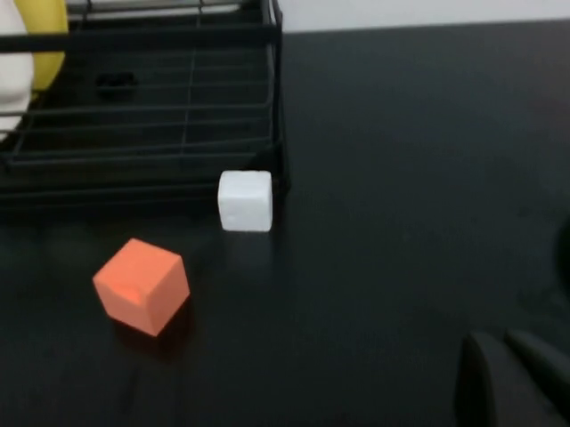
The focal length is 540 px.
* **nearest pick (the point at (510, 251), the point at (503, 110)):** The point at (510, 251)
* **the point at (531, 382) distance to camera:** 9 cm
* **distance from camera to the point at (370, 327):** 33 cm
